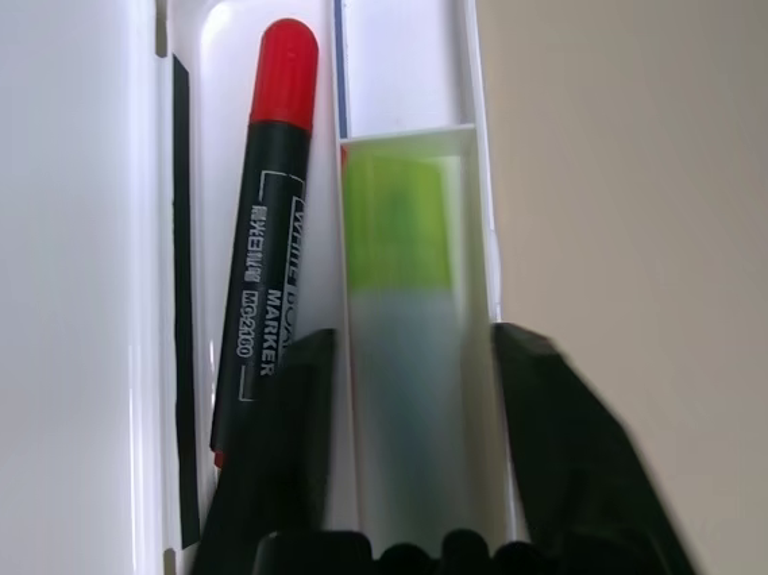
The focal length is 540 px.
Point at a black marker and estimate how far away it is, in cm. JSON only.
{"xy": [267, 246], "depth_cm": 14.0}
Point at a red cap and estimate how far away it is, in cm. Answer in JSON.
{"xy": [285, 87], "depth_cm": 14.5}
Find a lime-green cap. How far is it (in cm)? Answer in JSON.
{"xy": [396, 242], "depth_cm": 13.9}
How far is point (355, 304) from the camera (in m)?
0.141
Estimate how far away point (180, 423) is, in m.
0.143
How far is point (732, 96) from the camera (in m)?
0.145
